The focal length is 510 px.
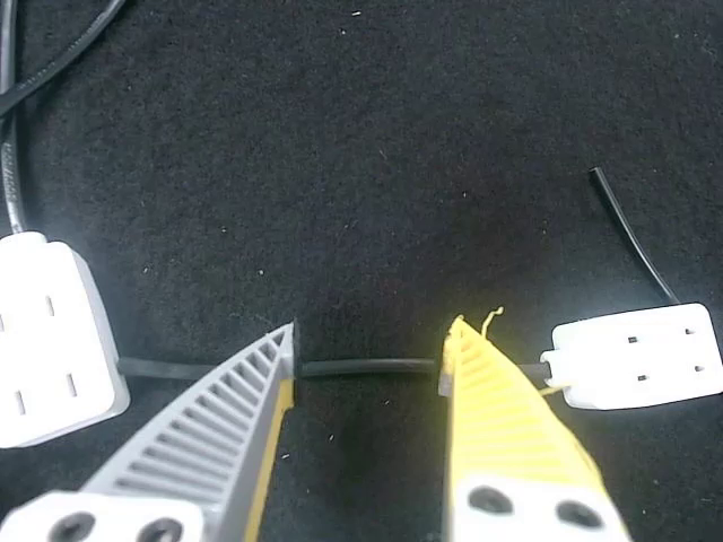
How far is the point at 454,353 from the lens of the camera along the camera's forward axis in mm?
127

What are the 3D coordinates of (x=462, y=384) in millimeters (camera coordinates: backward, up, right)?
(-114, -27, 25)

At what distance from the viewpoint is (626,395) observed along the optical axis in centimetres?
16.0

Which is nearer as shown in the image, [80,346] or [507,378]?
[507,378]

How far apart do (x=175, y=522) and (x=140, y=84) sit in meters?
0.17

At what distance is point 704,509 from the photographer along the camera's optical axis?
0.17 m

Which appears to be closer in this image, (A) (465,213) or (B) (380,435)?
(B) (380,435)

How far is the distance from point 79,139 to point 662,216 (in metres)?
0.22

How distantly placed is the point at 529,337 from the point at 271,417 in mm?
108

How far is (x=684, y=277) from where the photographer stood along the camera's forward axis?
7.84 inches

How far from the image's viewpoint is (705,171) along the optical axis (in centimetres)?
21.8

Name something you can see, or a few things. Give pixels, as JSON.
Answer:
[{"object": "black cord", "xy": [368, 367]}]

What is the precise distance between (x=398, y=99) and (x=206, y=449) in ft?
0.52

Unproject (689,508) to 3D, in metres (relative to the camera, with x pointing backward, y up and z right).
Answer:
(-0.172, -0.082, 0.115)

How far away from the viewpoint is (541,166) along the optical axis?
8.08 inches

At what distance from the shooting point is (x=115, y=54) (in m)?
0.19

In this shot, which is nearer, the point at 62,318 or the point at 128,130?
the point at 62,318

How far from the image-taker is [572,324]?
173 millimetres
